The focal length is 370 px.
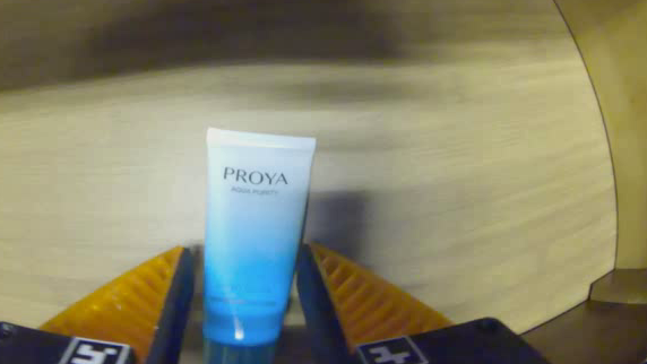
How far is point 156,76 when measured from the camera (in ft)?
0.510

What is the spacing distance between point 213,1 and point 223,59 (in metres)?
0.042

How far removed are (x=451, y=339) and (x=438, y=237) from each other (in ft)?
0.277

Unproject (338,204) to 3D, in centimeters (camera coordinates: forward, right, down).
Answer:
(15.8, 0.7, 1.1)

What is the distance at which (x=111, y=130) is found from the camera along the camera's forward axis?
0.493ft

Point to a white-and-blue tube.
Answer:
(256,226)

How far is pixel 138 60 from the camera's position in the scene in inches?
6.09

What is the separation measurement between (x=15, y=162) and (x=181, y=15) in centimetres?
13.0

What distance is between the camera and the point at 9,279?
0.131 meters

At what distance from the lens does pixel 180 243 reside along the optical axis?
15.1 centimetres

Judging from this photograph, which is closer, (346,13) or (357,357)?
(357,357)

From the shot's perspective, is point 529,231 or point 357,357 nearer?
point 357,357

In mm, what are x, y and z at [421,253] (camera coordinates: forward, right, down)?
(161, 46, 39)

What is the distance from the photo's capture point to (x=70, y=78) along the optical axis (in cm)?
14.8

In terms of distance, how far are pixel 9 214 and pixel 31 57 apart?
0.342 feet

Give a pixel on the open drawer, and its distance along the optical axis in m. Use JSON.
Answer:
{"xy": [23, 193], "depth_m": 0.139}

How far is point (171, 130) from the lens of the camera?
0.155 metres

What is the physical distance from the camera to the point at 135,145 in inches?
5.97

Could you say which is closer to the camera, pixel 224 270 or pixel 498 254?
pixel 224 270
